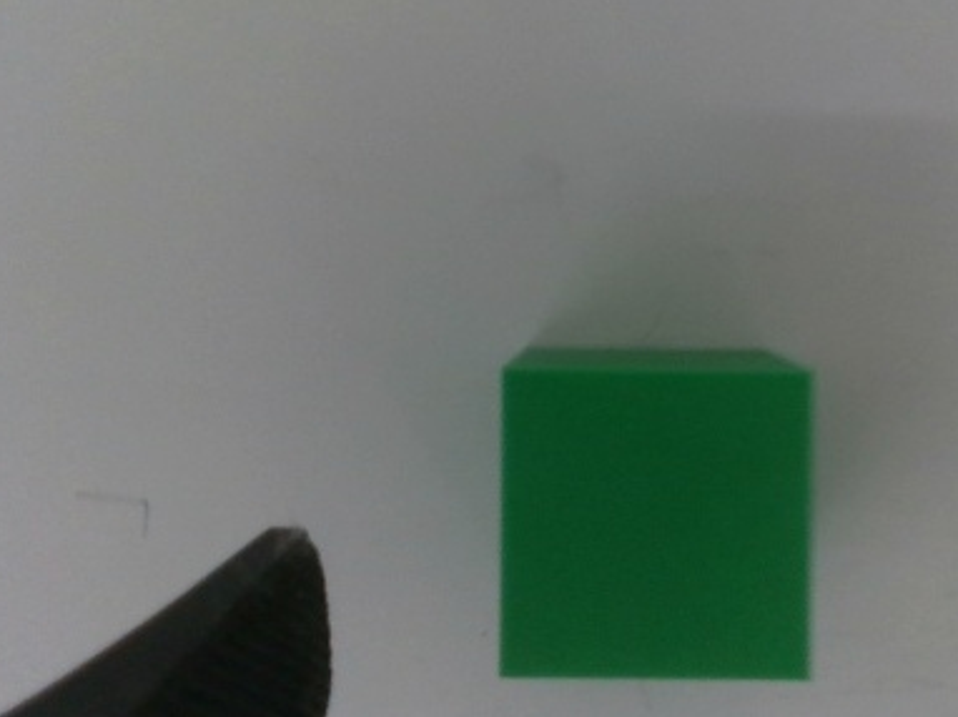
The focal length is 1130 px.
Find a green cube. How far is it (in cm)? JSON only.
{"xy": [655, 437], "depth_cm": 18.1}
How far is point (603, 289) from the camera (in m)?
0.229
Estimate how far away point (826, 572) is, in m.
0.232
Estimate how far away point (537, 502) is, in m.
0.181
